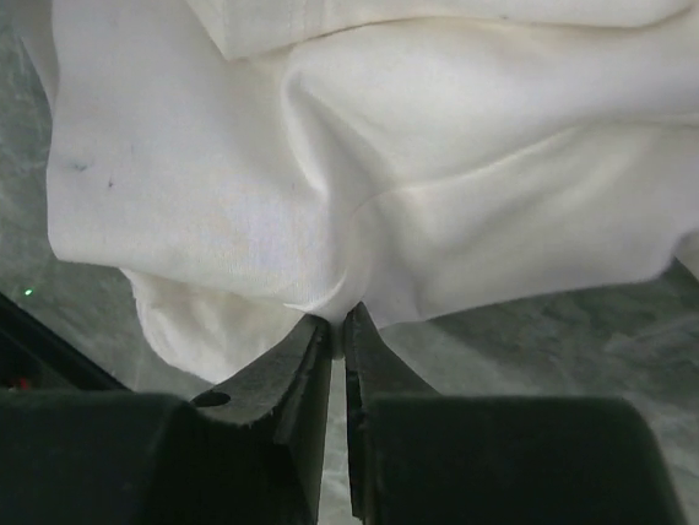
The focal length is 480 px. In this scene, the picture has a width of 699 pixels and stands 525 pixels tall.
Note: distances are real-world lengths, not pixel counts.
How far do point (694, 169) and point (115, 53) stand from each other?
0.146 meters

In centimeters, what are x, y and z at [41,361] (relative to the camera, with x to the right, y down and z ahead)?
(-19.4, 6.2, 30.4)

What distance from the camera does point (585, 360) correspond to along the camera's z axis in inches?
5.51

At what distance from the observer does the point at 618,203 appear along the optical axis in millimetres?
109

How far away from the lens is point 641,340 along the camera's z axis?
129mm

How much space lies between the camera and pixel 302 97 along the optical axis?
0.378 feet

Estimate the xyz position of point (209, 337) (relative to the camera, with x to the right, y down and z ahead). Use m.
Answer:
(-0.044, 0.023, 0.151)

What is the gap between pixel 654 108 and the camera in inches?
3.64

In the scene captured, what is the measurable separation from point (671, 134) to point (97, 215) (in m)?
0.141

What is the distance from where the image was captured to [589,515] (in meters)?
0.029

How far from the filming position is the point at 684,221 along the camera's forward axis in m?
0.103

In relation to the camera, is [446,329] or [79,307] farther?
[79,307]

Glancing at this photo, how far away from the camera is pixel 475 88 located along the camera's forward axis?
0.326 feet

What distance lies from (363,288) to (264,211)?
34mm

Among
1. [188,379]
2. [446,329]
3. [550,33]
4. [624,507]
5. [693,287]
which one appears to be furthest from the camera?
[188,379]

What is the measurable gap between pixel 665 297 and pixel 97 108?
0.524 feet

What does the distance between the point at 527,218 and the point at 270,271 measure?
0.065 metres

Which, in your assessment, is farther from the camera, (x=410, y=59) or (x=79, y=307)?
(x=79, y=307)

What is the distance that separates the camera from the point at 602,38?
3.63 inches

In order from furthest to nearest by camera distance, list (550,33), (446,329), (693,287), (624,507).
(446,329) > (693,287) > (550,33) > (624,507)

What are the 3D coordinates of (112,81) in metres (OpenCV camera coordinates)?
(-0.065, -0.050, 0.132)

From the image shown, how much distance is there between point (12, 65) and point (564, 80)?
0.210 meters

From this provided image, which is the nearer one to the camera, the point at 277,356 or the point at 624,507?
the point at 624,507
